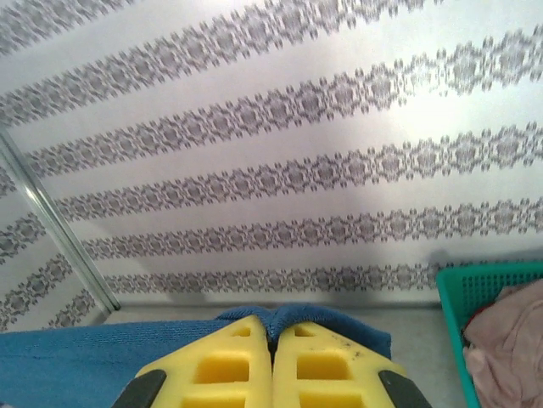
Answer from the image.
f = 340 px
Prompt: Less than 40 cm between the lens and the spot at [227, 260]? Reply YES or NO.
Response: NO.

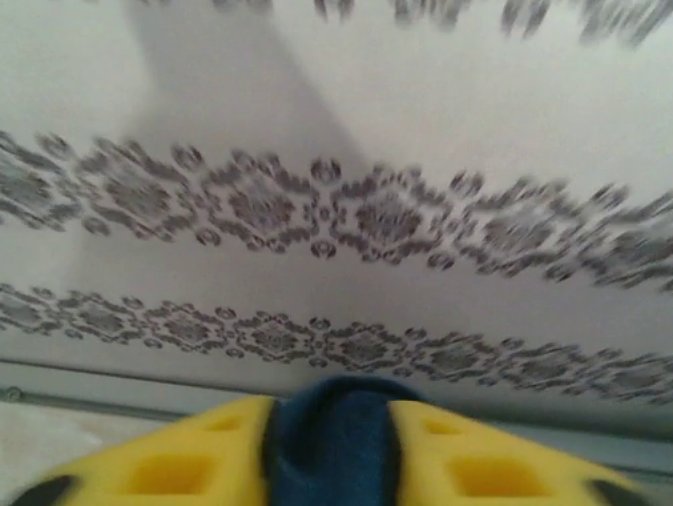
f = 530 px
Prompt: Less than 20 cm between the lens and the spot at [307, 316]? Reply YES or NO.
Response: NO.

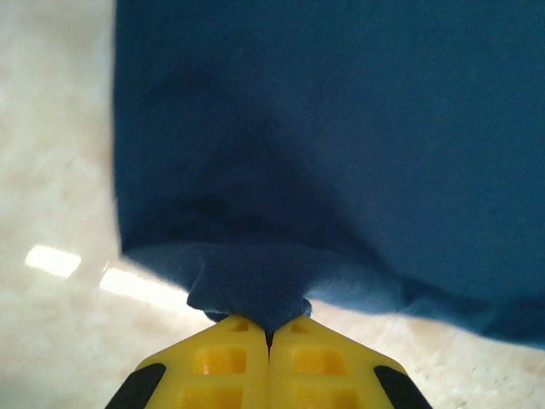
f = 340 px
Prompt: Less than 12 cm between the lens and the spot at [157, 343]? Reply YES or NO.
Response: NO.

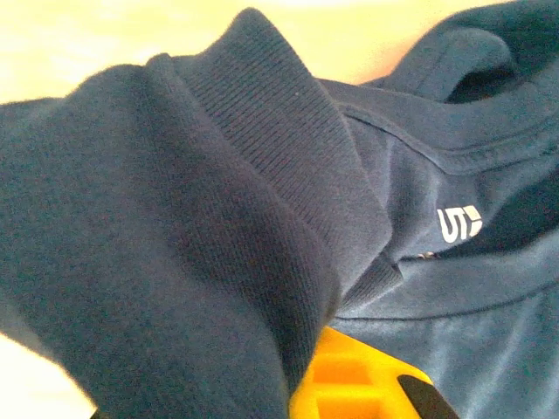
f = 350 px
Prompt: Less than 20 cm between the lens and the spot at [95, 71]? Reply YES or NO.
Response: YES.

